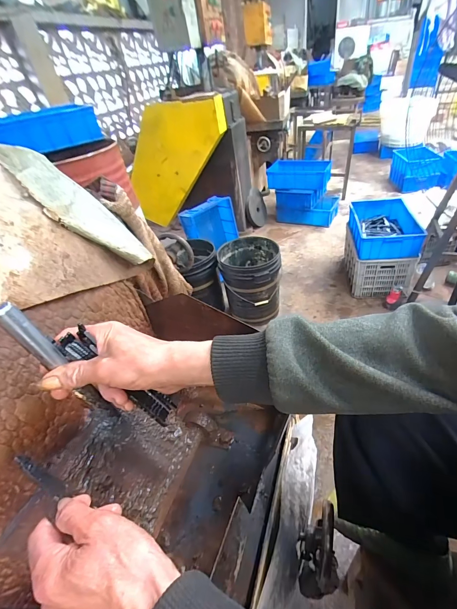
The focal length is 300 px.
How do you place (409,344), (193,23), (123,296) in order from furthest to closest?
(193,23), (123,296), (409,344)

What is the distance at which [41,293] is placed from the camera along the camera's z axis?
15.83 inches

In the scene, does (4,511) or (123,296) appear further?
(123,296)

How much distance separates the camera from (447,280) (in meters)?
1.89

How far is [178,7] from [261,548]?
243.8cm

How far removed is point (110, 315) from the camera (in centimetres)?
49.3

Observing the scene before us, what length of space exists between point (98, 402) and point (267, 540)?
0.902ft

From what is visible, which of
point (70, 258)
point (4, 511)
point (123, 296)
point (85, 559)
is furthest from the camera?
point (123, 296)

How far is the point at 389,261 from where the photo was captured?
174.0cm

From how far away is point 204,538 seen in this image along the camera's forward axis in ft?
1.37

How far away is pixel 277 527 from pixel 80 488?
0.25 m

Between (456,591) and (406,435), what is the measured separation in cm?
48.3

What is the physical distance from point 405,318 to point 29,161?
1.777 feet

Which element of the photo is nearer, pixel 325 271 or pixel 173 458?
pixel 173 458

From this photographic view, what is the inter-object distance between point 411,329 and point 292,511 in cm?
35.3

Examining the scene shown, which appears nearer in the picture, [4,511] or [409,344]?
[409,344]

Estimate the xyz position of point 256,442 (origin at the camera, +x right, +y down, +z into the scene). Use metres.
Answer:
(0.055, 0.254, 0.521)

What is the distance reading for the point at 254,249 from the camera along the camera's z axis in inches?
76.34

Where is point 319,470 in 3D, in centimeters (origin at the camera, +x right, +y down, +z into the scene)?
(38.9, 69.6, 115.4)

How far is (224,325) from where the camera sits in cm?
50.3

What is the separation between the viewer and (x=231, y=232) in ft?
8.39

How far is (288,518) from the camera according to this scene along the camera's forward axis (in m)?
0.41

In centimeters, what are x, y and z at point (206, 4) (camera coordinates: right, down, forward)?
(-10.5, -187.4, 214.5)
